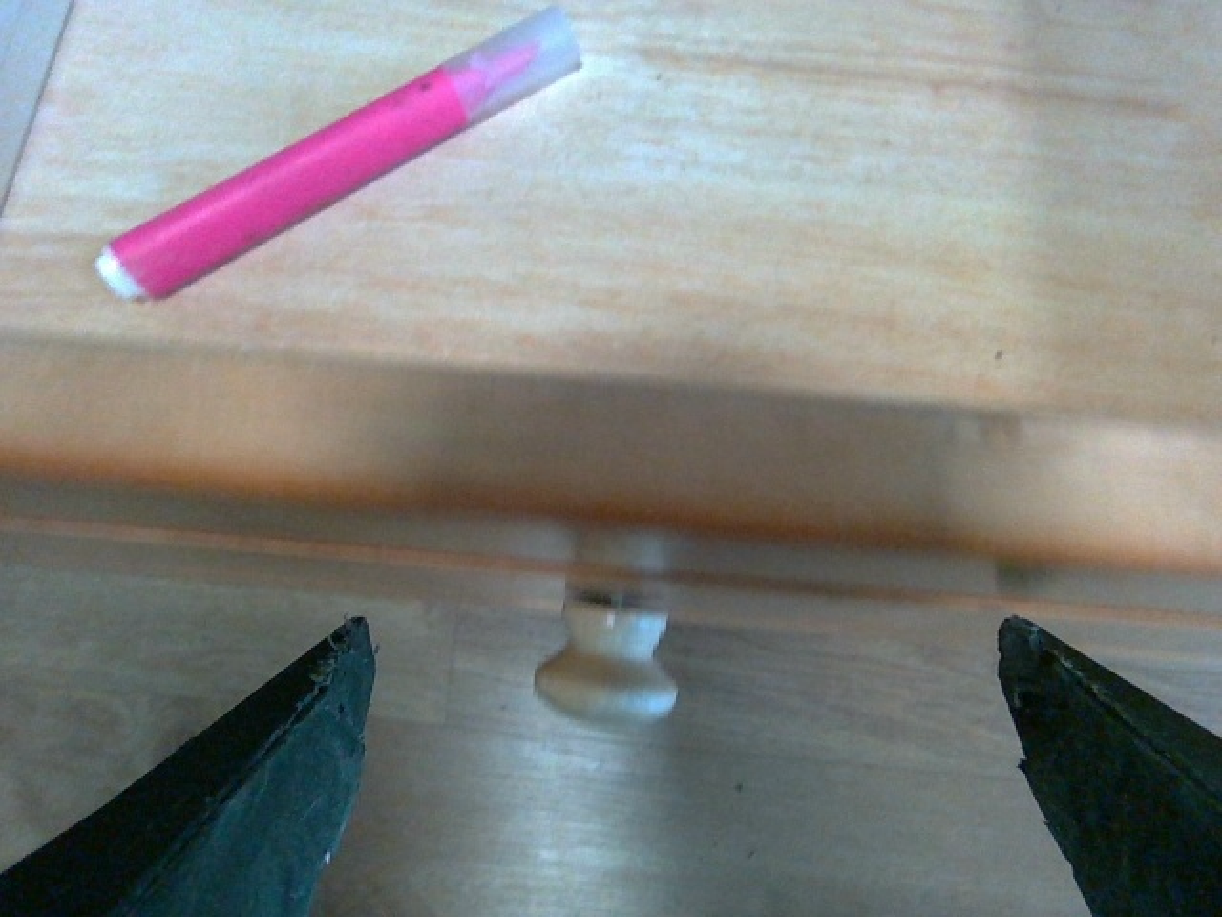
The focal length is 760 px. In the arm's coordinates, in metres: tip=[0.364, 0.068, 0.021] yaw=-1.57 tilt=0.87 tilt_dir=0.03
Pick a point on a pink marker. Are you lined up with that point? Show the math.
Pink marker: pixel (335, 155)
Spot straight below the gripper: (664, 660)
Offset right in the picture: about -0.076 m
Offset up in the picture: about 0.116 m
Picture right, in the arm's axes = (cos(yaw), sin(yaw)) = (cos(-1.57), sin(-1.57)) = (0.001, -1.000)
Picture up, in the arm's axes = (-sin(yaw), cos(yaw)) = (1.000, 0.001)
Move = offset right * picture right + offset up * picture up = -0.076 * (0.001, -1.000) + 0.116 * (1.000, 0.001) = (0.116, 0.076) m
Goal = tip + move = (0.364, 0.068) + (0.116, 0.076) = (0.480, 0.144) m
Distance to move = sqrt(0.116^2 + 0.076^2) = 0.139 m
Lined up (within 0.02 m)? 0.139 >= 0.02, so no
